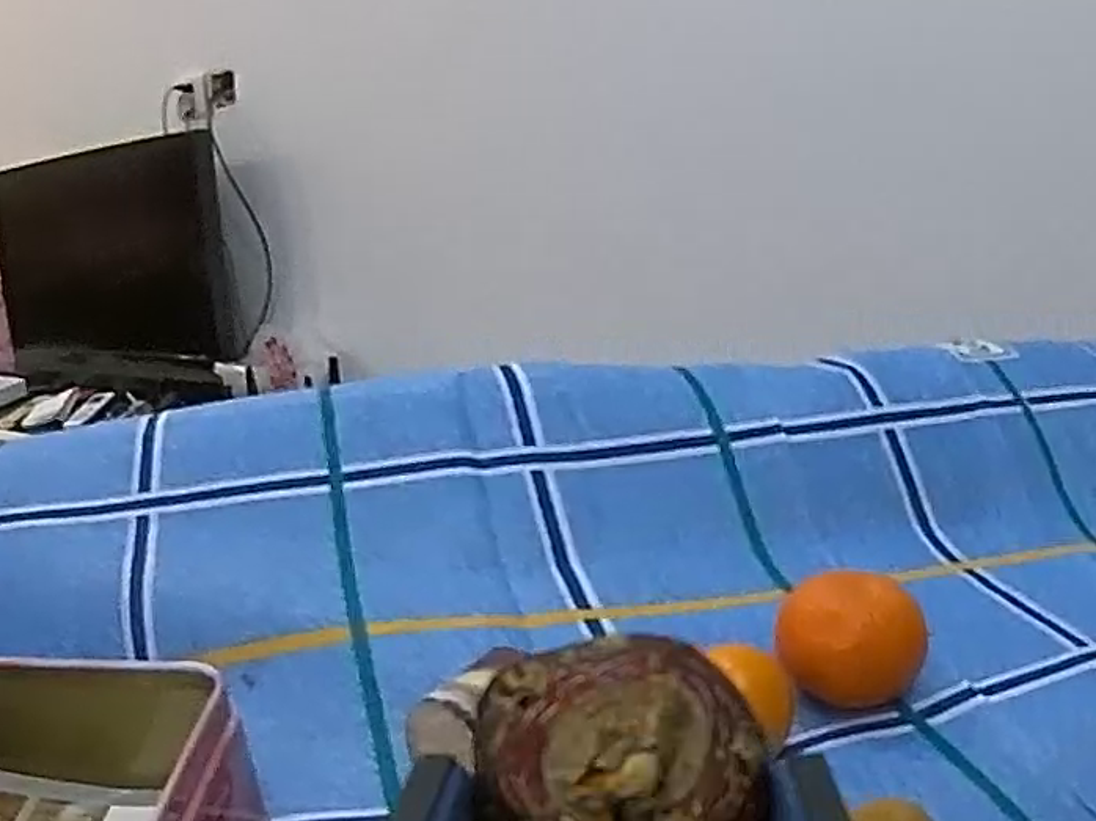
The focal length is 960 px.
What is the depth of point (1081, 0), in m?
1.003
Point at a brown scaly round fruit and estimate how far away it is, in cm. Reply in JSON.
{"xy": [616, 758], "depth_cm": 11.2}
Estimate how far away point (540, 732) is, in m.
0.115
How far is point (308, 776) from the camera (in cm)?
25.9
